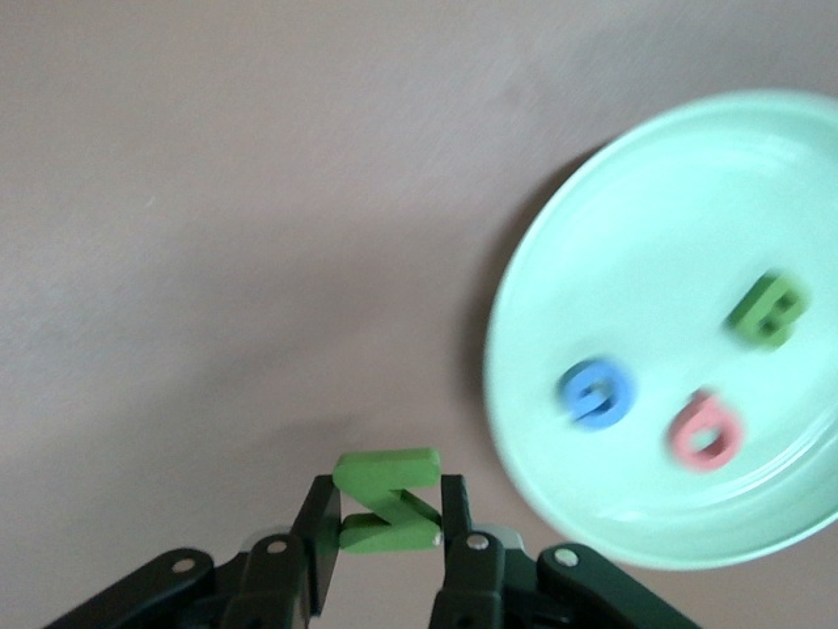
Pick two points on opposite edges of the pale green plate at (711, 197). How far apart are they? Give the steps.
Real span ≈ 19.5 cm
Edge pixels: (661, 115), (661, 568)
Span in the image = 568 − 115 = 453 px
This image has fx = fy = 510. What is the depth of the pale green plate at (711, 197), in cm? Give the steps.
Depth = focal length × real span ÷ span in the image = 510 × 19.5 ÷ 453 = 22.0 cm
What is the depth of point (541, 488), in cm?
22.0
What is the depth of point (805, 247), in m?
0.220
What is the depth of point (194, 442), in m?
0.227
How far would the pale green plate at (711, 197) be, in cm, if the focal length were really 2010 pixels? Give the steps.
Depth = focal length × real span ÷ span in the image = 2010 × 19.5 ÷ 453 = 86.5 cm
